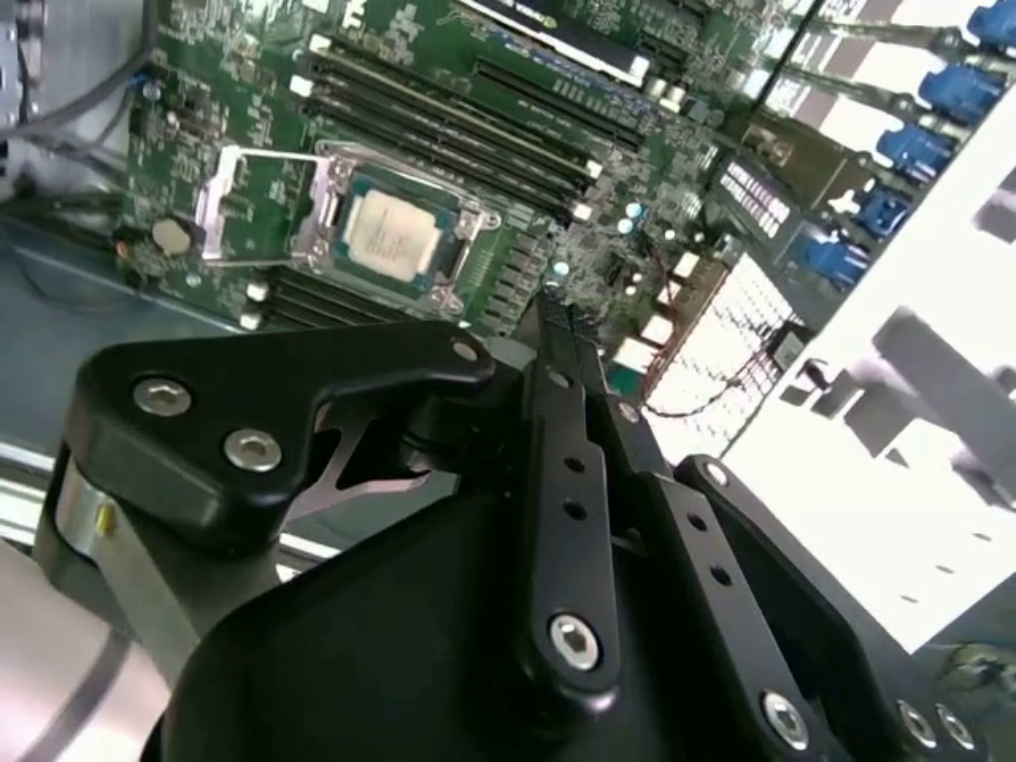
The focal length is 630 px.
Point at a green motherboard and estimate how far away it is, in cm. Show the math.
Location: (346, 159)
Endpoints: (129, 172), (707, 172)
Size in pixels = 707 - 129 = 578 px
True size: about 30.5 cm
Depth = focal length * true size / size in pixels = 630 * 30.5 / 578 = 33.2 cm
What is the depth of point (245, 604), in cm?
6.1
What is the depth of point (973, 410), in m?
0.316
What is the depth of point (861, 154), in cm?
21.5
